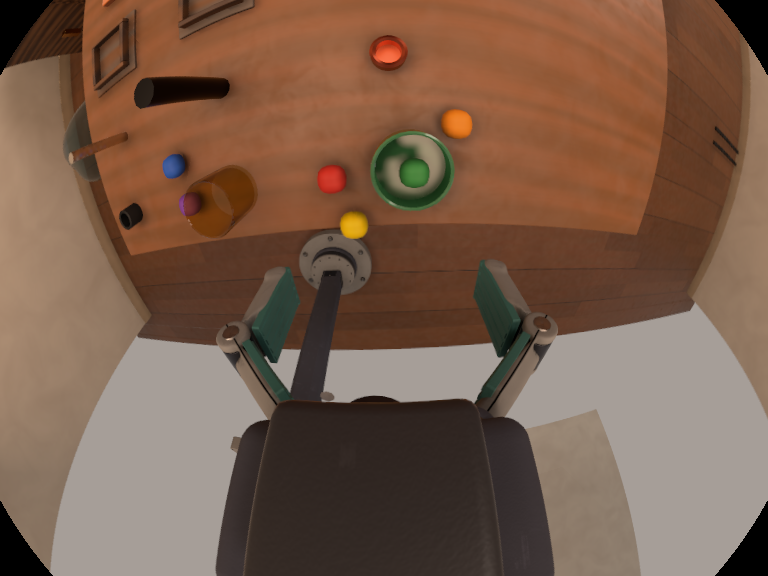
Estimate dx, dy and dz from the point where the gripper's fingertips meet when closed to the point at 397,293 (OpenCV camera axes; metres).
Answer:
(0.073, 0.034, 1.300)

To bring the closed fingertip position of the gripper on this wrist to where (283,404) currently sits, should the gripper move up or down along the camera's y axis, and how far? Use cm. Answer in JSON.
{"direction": "down", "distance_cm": 2.1}

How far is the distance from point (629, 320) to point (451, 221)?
2527mm

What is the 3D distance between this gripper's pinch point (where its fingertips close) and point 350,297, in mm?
1332

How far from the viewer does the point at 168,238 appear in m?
0.331

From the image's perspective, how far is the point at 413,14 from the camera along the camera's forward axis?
0.170 m

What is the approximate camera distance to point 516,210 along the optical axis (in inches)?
12.37

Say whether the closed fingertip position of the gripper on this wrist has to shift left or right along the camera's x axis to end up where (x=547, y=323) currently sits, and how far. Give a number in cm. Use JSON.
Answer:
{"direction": "right", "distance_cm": 6.2}

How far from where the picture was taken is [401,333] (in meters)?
1.636

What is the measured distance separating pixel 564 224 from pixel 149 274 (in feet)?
7.103

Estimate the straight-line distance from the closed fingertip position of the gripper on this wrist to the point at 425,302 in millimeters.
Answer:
1363

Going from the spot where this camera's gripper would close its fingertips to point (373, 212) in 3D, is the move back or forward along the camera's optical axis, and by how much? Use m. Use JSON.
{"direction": "forward", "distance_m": 0.185}

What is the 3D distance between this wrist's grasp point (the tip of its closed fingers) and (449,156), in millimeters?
185

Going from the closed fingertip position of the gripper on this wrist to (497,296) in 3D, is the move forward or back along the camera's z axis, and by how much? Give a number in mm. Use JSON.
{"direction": "back", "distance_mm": 29}

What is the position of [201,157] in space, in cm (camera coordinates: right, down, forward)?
(-24.1, -17.2, 26.1)

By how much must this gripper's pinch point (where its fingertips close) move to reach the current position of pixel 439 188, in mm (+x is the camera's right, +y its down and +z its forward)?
(64, -112, 153)

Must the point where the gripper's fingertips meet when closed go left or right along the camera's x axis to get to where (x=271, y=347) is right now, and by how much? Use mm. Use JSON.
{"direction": "left", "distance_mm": 49}

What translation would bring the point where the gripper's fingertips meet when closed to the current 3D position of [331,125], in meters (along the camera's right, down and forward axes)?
(-0.059, -0.178, 0.117)

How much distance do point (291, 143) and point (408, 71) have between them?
156 millimetres

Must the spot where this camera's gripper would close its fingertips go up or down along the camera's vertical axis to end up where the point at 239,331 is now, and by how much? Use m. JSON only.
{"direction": "down", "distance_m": 0.021}
